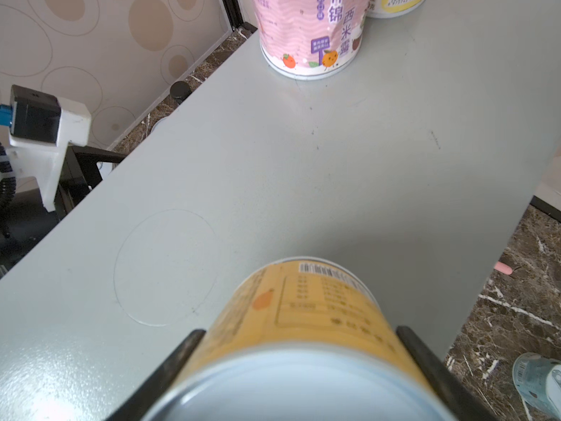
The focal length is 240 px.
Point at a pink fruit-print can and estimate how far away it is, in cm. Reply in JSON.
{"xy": [309, 23], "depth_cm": 13.4}
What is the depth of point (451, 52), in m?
0.17
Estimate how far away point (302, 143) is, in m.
0.15
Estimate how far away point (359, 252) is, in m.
0.13
